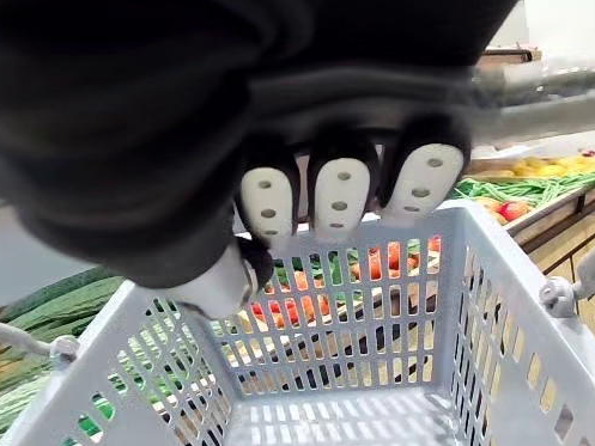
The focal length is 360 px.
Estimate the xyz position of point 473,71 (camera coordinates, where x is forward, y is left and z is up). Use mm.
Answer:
(74, -33, 29)

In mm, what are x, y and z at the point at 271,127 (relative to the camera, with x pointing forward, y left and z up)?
(80, 6, 21)

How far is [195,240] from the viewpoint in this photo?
2.86 inches

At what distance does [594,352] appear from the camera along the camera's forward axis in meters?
0.118

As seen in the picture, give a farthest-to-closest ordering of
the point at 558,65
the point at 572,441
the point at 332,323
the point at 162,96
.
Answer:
1. the point at 332,323
2. the point at 572,441
3. the point at 558,65
4. the point at 162,96

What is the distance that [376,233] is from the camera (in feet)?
0.929

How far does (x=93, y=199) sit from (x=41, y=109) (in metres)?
0.015

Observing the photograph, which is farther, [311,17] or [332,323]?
[332,323]

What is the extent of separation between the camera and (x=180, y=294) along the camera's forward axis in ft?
0.305

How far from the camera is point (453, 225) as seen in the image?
264 mm

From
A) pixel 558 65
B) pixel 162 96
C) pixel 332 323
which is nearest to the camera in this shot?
pixel 162 96

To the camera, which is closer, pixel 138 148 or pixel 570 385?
pixel 138 148

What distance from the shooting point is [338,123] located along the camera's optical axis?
0.266 ft

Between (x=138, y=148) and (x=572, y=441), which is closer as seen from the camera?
(x=138, y=148)

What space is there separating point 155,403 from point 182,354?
0.152ft

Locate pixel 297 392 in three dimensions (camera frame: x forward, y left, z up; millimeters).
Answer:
(338, 0, -164)

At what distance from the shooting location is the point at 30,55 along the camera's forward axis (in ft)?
0.137

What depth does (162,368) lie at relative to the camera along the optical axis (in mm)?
248

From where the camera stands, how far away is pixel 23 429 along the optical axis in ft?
0.441

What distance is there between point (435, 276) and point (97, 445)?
252 mm

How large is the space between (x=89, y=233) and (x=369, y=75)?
0.059m

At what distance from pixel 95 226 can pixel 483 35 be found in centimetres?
7.5
